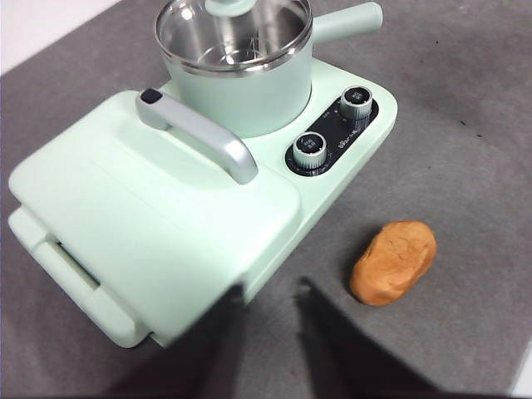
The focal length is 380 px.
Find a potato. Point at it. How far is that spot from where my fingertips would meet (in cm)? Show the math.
Where the fingertips would meet: at (275, 290), depth ~ 12.3 cm
Potato: at (394, 261), depth ~ 32.9 cm
Forward = object depth - fingertip depth = 32.9 - 12.3 = 20.6 cm
Right of the fingertips ~ 10.5 cm
Down from the fingertips ~ 2.4 cm
Distance = sqrt(forward**2 + right**2 + down**2) = sqrt(20.6**2 + 10.5**2 + 2.4**2) = 23.2 cm
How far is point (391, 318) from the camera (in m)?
0.345
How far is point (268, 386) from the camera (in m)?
0.324
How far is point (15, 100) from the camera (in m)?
0.569
